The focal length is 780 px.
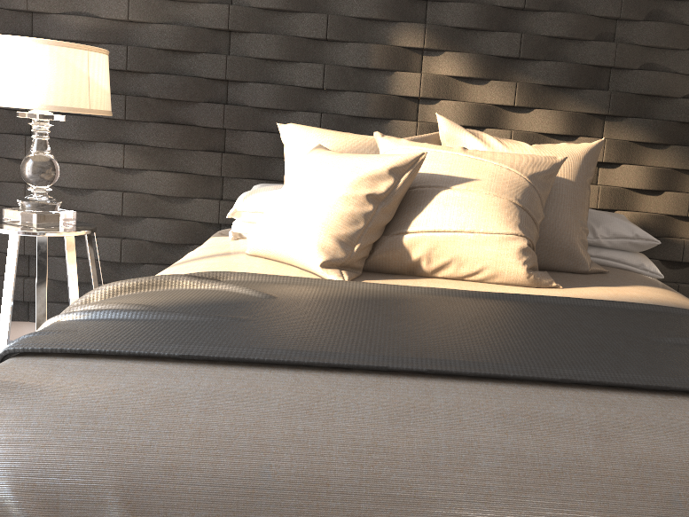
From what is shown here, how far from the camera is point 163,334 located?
1.55m

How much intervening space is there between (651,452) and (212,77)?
2.51 metres

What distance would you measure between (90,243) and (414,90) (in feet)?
4.58

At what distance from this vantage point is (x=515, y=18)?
3191 mm

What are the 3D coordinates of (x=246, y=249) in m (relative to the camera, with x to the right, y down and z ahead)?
(-0.33, -0.03, 2.66)

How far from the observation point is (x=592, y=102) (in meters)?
3.20

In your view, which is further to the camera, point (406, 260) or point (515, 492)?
point (406, 260)

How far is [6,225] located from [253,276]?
4.09 feet

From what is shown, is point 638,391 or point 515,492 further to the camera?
point 638,391

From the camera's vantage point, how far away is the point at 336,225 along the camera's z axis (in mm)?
2205

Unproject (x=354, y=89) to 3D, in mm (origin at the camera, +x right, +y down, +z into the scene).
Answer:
(43, -707, 3264)

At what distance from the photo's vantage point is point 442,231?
226 centimetres

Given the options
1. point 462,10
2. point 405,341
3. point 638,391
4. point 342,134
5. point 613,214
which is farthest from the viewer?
point 462,10

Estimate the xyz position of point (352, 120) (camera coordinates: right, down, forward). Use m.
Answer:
(0.04, -0.58, 3.28)

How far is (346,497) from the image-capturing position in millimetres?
1216

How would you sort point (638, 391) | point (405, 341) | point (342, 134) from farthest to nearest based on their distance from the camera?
point (342, 134) → point (405, 341) → point (638, 391)

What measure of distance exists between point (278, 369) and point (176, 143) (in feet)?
6.78

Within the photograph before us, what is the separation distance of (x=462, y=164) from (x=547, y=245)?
435 mm

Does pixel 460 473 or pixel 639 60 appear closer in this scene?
pixel 460 473

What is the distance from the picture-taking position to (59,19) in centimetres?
328

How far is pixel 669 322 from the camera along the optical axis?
1849 mm

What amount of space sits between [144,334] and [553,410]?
78 centimetres

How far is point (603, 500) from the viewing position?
3.96 ft
